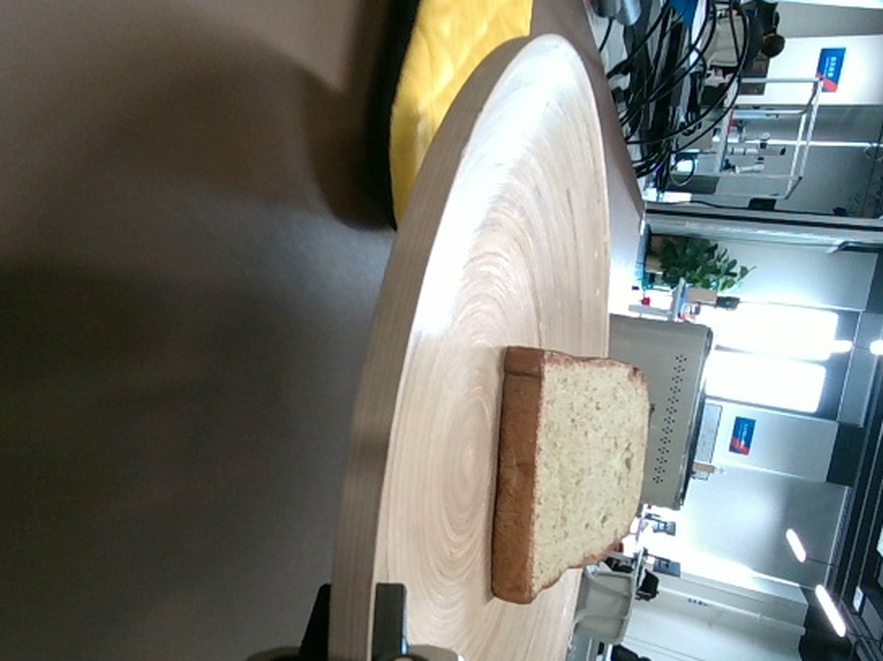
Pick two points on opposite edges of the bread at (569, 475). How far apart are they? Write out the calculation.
Physical span ≈ 10.1 cm
Endpoints: (563, 571), (578, 358)
Span in pixels = √((578 - 563)² + (571 - 358)²) = 214 px
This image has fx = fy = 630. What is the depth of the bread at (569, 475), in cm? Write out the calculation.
Distance from the camera = focal length × physical span / span in pixels = 630 × 10.1 / 214 = 29.7 cm
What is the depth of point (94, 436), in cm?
18.3
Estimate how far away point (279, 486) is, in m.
0.276
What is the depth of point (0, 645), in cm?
16.7
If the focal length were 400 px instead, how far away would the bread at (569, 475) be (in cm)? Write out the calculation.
Distance from the camera = focal length × physical span / span in pixels = 400 × 10.1 / 214 = 18.9 cm
